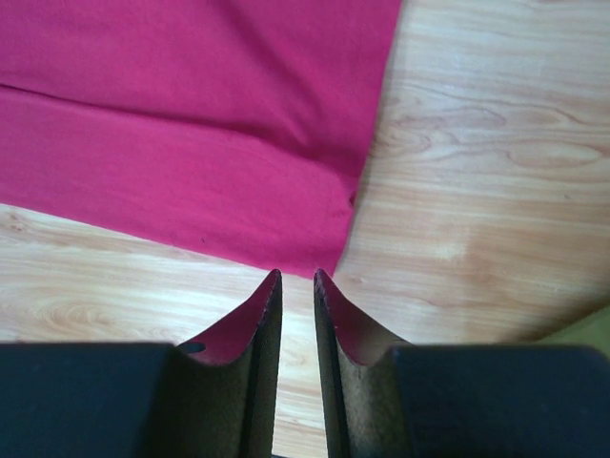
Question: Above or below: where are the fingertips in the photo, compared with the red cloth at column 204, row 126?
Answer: Below

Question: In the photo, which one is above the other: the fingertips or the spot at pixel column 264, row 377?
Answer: The fingertips

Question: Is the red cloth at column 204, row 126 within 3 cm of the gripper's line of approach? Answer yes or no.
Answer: No

